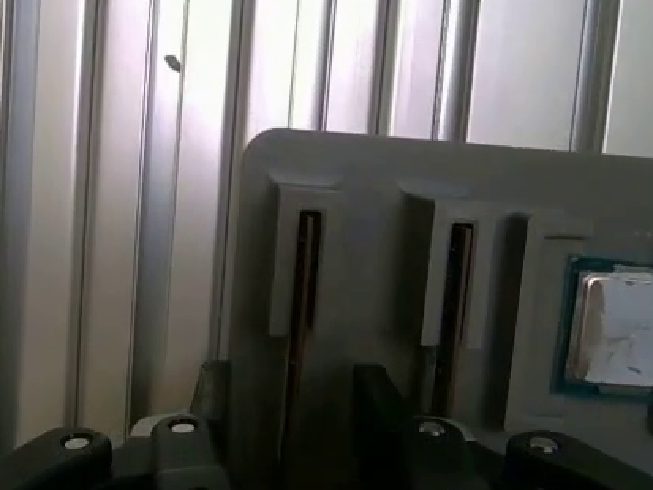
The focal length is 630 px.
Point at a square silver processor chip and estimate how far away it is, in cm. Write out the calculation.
Position in the image: (634, 313)
Opposite edges: (624, 388), (640, 267)
Size in pixels = √((640 − 624)² + (388 − 267)²) = 122 px
Real size ≈ 3.2 cm
Distance = focal length × real size / size in pixels = 630 × 3.2 / 122 = 16.5 cm
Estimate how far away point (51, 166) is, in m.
0.171
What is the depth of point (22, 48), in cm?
16.8
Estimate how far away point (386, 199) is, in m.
0.163
